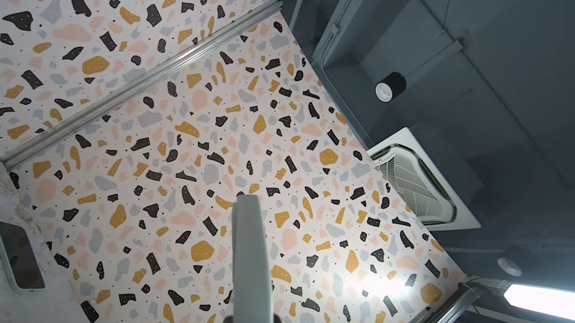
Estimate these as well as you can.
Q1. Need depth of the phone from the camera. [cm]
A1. Around 53.7cm.

